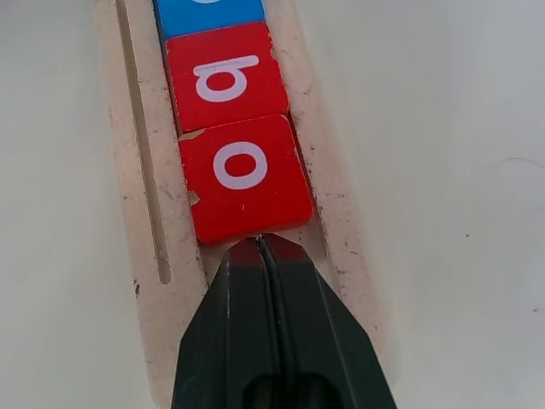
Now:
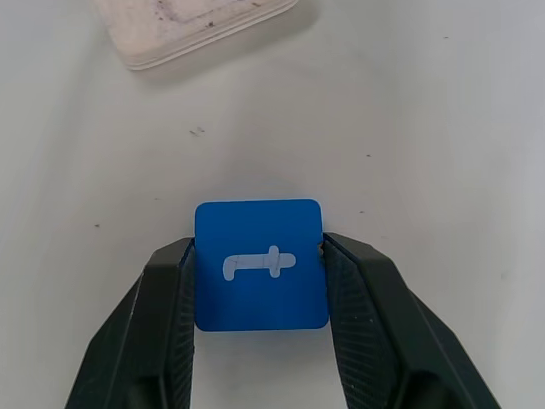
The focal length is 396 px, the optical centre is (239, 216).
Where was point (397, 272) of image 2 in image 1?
on the gripper
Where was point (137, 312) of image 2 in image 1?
on the gripper
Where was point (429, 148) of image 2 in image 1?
out of view
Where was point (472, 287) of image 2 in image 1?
out of view
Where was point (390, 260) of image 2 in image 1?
on the gripper
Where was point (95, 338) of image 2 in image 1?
on the gripper
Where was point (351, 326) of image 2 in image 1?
on the gripper
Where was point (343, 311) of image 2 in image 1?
on the gripper
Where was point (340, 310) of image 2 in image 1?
on the gripper
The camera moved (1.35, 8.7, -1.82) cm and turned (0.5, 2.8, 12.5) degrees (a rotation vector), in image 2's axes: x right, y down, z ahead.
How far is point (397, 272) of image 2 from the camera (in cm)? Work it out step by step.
Match in image 1: it moves with the camera, so can't triangulate
Depth by eye: about 7.3 cm
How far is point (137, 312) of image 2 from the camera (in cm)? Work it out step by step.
Match in image 1: it moves with the camera, so can't triangulate
Depth by eye: about 6.7 cm
